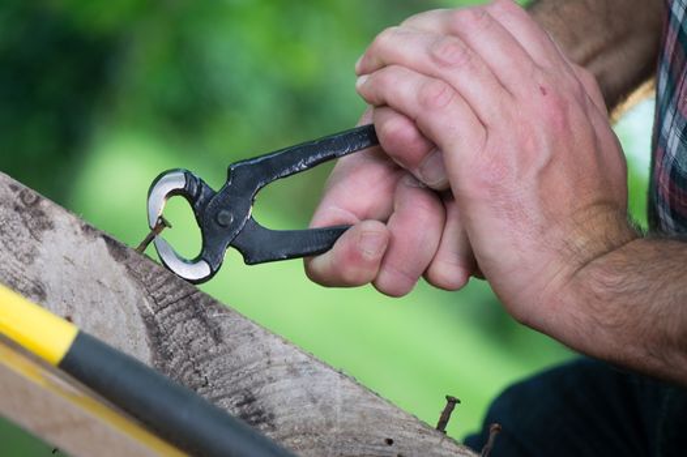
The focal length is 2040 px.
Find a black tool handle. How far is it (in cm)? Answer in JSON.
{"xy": [301, 157], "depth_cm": 84.7}
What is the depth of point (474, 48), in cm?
84.2
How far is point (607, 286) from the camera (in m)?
0.80
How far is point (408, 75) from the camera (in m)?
0.85
